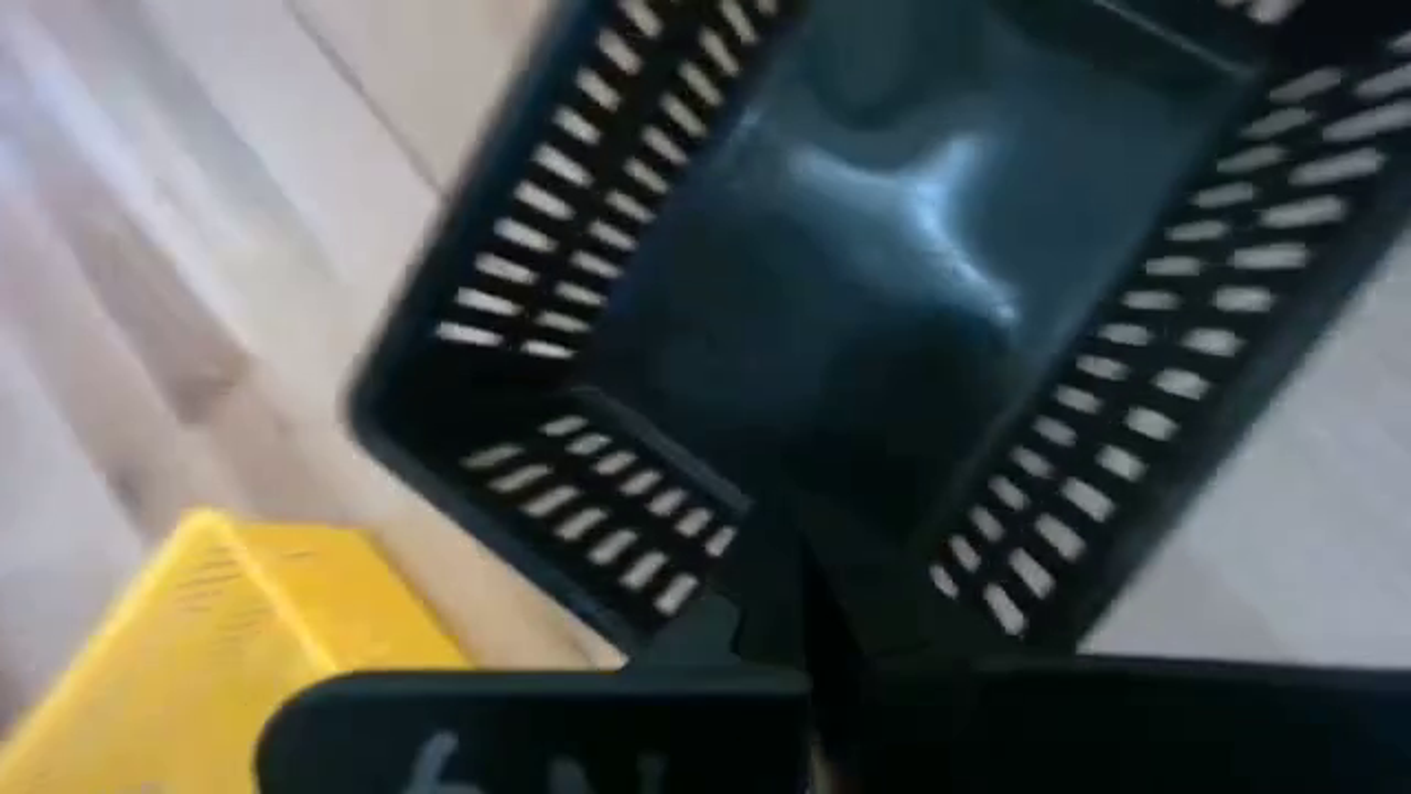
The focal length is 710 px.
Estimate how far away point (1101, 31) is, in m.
0.15
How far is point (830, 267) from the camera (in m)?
0.17
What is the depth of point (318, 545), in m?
0.22
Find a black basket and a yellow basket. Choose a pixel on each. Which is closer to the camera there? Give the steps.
Black basket: at (905, 256), depth ≈ 16.4 cm
Yellow basket: at (139, 735), depth ≈ 23.2 cm
Comparison: 16.4 < 23.2
Closer: black basket
